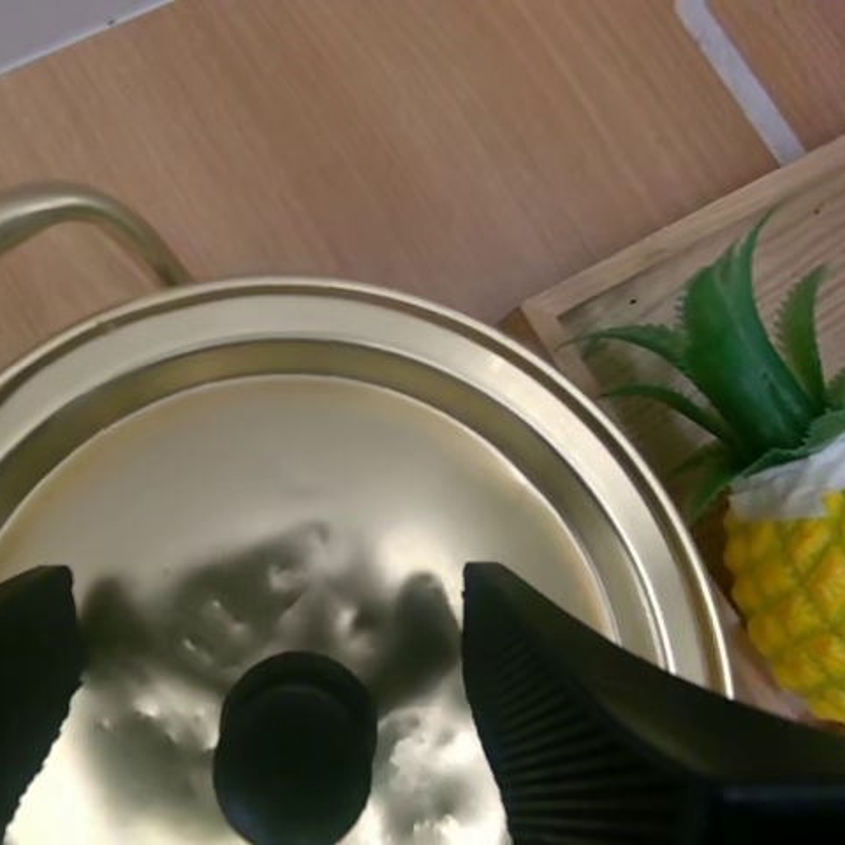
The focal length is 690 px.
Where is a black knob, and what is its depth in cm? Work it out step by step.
Pixel: (291, 770)
Edge pixels: (217, 749), (374, 749)
Apparent size = 374 - 217 = 157 px
True size ≈ 2.4 cm
Depth = focal length · true size / apparent size = 690 · 2.4 / 157 = 10.5 cm
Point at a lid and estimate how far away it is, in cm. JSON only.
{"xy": [264, 467], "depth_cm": 13.4}
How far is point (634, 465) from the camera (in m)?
0.14
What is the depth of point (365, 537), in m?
0.13
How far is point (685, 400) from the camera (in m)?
0.18
